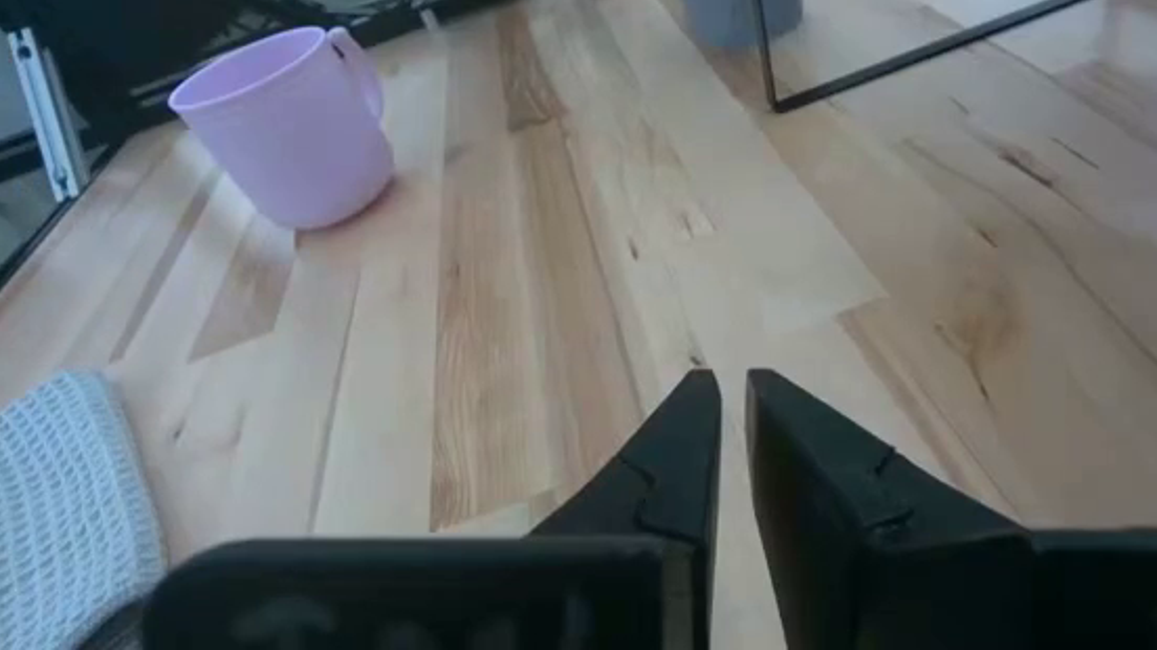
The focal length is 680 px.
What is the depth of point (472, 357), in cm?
28.1
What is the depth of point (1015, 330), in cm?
22.0
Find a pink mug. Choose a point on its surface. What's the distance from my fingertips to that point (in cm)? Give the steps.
Where the fingertips would meet: pixel (730, 392), depth: about 10.9 cm
Pink mug: pixel (277, 105), depth: about 34.2 cm
Forward = object depth - fingertip depth = 34.2 - 10.9 = 23.3 cm
Right of the fingertips: about -20.7 cm
Down from the fingertips: about -10.5 cm
Distance = sqrt(forward^2 + right^2 + down^2) = sqrt(23.3^2 + (-20.7)^2 + (-10.5)^2) = 32.9 cm
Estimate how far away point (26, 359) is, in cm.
37.7
